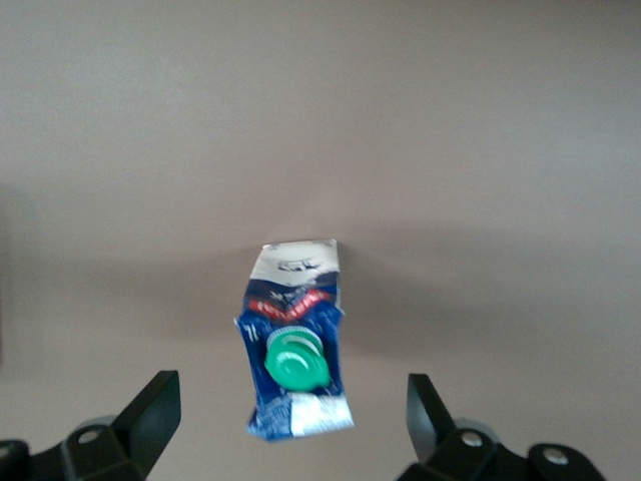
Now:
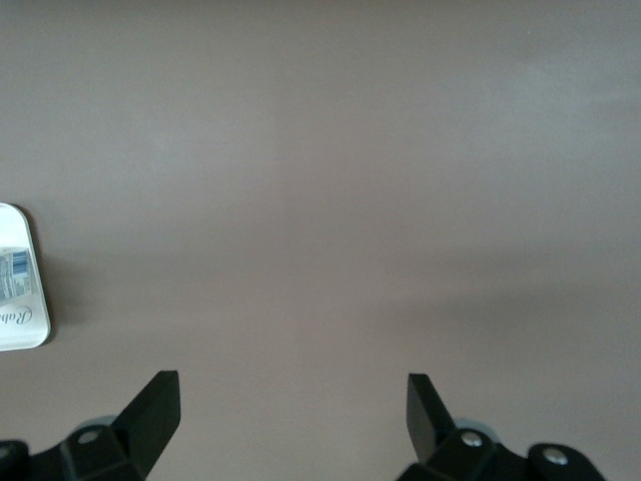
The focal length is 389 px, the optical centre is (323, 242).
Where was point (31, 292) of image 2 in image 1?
out of view
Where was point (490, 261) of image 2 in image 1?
[591, 390]
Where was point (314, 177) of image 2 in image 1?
[401, 242]
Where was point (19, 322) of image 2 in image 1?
out of view
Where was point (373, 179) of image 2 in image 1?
[476, 261]
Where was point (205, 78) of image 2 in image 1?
[283, 71]
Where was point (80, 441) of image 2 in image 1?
on the gripper
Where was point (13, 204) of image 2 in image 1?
out of view
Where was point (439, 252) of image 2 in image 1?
[532, 367]
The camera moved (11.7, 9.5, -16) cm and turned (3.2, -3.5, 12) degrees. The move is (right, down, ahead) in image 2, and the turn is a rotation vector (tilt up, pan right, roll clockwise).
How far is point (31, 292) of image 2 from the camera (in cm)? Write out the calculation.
In image 1: out of view, so can't triangulate
Estimated depth ≈ 56.9 cm
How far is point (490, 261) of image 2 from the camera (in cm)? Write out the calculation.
In image 1: (591, 390)
Lens distortion: small
With the camera's turn undone = (591, 390) rotated by (-3.2, 3.5, -12) degrees = (663, 357)
Shift in x = 663 − 490 = 173 px
Pixels from centre = 663 − 323 = 340 px
Depth = (focal length × move right − pixels from centre × move ahead) ÷ shift = (389 × 11.7 − 340 × (-16)) ÷ 173 = (4551.3 − (-5440)) ÷ 173 = 9991.3 ÷ 173 = 57.8 cm
